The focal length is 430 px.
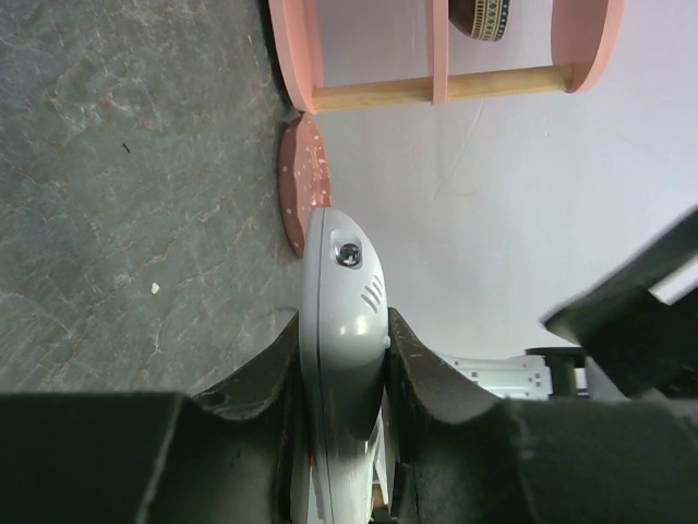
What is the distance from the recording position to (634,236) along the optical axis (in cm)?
70.9

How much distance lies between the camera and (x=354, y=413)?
10.1 cm

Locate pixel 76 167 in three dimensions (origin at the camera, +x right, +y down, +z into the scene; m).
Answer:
(-0.129, -0.044, 0.196)

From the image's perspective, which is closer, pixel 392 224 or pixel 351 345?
pixel 351 345

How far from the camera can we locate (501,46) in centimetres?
63.2

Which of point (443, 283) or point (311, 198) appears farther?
point (443, 283)

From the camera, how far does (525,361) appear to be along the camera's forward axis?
51.9 centimetres

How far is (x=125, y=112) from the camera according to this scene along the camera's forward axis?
0.23 metres

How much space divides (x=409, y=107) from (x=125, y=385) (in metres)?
0.59

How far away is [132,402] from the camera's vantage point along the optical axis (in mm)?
34

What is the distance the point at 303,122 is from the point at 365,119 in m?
0.18

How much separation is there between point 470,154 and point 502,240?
0.522 feet

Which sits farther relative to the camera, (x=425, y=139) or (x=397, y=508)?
(x=425, y=139)

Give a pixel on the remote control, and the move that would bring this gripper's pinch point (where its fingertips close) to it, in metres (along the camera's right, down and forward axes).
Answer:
(340, 349), offset (-0.001, -0.001, -0.058)

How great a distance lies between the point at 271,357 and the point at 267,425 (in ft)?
0.13

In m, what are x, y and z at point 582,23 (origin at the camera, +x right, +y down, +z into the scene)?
(0.249, -0.262, 0.463)

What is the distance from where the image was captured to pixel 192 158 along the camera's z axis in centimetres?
30.1

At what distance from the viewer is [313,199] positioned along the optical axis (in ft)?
2.03

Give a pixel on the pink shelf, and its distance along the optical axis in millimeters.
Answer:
(297, 55), 485 millimeters
